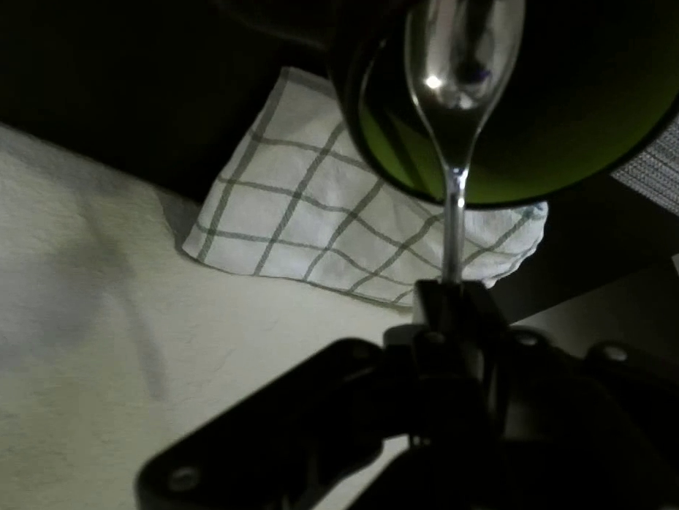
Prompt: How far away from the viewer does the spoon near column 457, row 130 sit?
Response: About 160 mm

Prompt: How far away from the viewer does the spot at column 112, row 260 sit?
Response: About 294 mm

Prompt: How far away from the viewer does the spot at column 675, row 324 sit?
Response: About 498 mm

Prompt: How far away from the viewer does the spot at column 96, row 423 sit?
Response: About 256 mm

